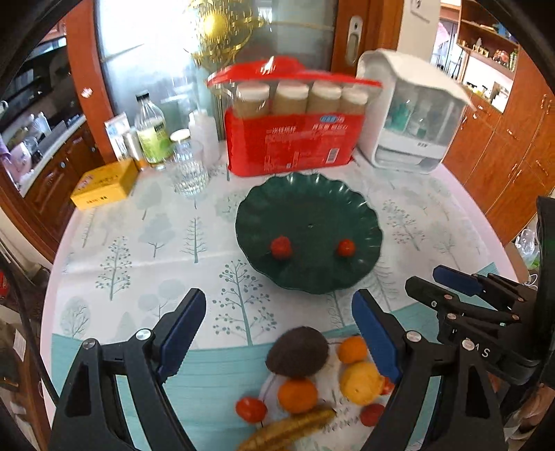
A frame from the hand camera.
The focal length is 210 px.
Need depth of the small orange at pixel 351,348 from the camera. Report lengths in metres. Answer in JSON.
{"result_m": 0.214}
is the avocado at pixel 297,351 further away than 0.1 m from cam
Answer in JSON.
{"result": true}
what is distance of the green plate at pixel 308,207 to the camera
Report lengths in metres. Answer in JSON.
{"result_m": 0.377}
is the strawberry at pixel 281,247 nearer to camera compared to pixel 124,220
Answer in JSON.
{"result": true}
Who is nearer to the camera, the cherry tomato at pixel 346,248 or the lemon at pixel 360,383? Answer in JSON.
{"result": "lemon"}
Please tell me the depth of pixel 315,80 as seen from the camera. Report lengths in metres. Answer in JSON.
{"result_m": 0.299}
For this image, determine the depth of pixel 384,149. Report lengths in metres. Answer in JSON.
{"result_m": 0.433}
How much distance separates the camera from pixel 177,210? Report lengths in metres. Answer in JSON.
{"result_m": 0.376}
